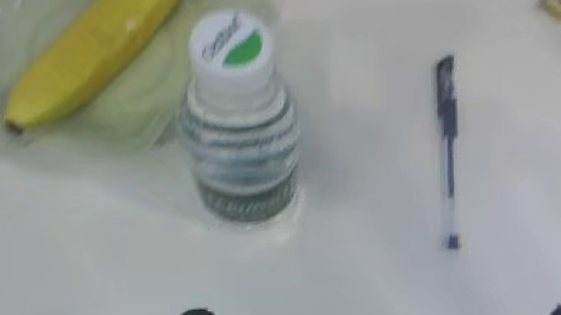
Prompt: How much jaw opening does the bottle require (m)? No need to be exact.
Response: 0.05 meters

